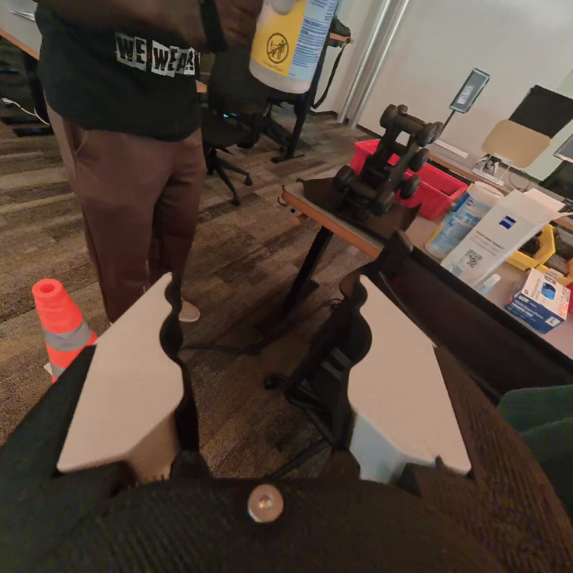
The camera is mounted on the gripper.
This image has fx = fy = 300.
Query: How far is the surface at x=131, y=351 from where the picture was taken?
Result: 83 millimeters or so.
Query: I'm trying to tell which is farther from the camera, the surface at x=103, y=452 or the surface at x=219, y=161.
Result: The surface at x=219, y=161, it's more distant.
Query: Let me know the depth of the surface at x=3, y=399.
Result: Roughly 931 millimeters from the viewpoint.
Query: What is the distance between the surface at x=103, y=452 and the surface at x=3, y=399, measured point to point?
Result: Just about 1325 millimeters.
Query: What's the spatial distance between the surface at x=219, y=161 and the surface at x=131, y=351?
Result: Best guess: 2529 millimeters.
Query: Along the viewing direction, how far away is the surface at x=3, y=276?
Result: Its depth is about 1246 millimeters.
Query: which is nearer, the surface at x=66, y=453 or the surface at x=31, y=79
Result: The surface at x=66, y=453 is closer to the camera.
